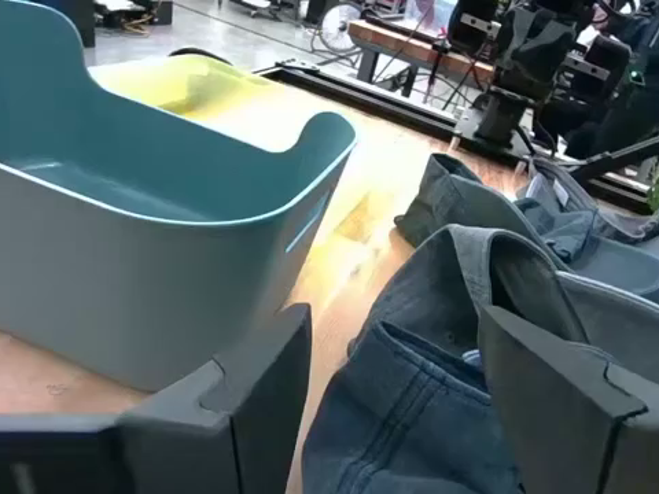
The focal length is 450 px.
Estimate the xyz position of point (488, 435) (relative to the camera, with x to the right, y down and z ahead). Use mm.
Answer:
(68, 81, 184)

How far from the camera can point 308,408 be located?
247 millimetres

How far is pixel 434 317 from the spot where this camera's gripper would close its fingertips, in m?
0.181

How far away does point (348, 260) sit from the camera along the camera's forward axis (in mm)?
373

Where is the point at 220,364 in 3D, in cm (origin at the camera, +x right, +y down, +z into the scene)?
(-1.7, 1.9, 7.2)

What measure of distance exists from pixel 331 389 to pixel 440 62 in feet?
5.349

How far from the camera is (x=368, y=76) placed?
1.767 m

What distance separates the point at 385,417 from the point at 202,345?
0.293ft

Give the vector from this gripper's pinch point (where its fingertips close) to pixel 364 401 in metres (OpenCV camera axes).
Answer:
(-0.003, 0.050, 0.091)

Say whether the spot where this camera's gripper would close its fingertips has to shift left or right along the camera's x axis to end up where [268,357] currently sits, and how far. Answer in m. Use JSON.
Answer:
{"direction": "left", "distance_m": 0.029}

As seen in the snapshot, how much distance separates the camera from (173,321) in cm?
19.4

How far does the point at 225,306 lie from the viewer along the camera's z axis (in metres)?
0.196

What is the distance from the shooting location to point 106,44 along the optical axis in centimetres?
325.1

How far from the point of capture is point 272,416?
7.2 centimetres

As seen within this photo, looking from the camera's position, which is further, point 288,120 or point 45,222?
point 288,120

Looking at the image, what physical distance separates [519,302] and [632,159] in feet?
1.694

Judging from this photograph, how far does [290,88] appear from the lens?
73.1 cm

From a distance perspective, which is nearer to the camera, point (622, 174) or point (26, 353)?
point (26, 353)

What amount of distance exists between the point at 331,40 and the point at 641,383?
525.5cm

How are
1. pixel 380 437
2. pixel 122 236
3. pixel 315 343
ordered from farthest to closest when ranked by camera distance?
1. pixel 315 343
2. pixel 380 437
3. pixel 122 236

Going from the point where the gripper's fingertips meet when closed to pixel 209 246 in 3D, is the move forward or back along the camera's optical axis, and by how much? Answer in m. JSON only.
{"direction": "forward", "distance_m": 0.061}

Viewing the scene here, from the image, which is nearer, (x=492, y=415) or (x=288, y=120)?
(x=492, y=415)

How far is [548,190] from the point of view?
49.5 cm

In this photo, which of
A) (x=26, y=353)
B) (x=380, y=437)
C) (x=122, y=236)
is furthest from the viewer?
(x=26, y=353)

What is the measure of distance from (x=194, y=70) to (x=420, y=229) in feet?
1.081

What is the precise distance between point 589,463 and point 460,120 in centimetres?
73.1

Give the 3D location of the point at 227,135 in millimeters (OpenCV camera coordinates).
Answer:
(-75, -83, 336)
